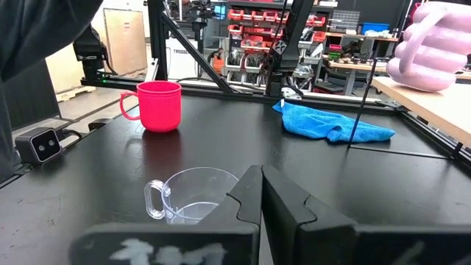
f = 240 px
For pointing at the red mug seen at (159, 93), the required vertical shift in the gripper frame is down.
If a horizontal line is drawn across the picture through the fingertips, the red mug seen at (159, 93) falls above it.
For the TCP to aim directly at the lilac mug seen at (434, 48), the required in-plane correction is 25 centimetres right and 5 centimetres up.
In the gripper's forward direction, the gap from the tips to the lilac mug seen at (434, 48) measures 24 centimetres.
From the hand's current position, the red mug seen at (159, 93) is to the left.
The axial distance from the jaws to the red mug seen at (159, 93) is 35 centimetres.
